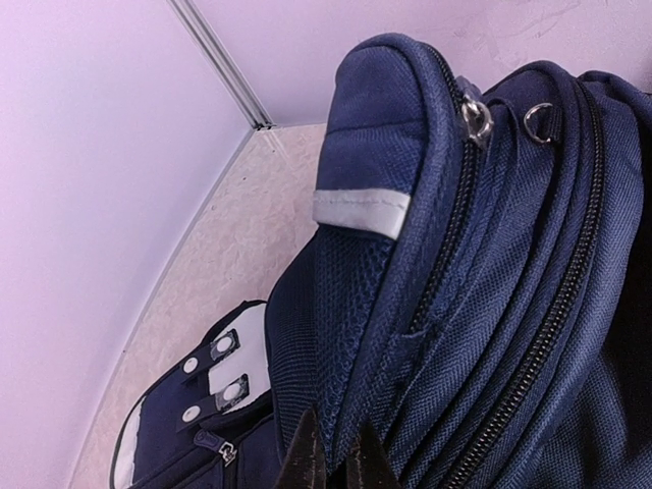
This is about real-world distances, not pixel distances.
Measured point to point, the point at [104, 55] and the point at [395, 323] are 23 in apart.
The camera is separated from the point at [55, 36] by 14 in.
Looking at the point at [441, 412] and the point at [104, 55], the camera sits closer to the point at [441, 412].
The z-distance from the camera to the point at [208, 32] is 23 in.
